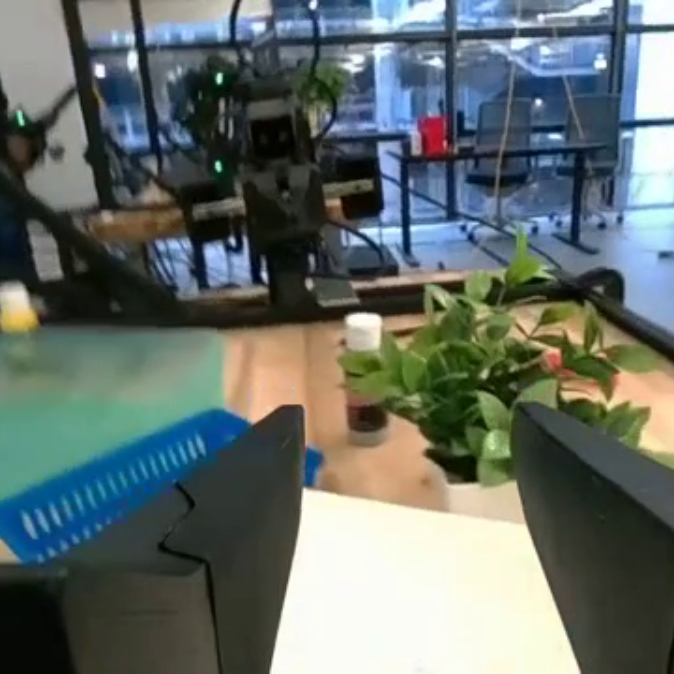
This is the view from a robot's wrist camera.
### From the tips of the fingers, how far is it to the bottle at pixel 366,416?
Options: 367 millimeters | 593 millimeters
367 millimeters

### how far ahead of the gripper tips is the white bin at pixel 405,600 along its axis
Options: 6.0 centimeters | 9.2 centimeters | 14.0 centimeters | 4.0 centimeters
9.2 centimeters

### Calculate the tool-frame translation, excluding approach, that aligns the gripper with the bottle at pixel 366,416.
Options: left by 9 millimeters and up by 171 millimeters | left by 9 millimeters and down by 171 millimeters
left by 9 millimeters and down by 171 millimeters

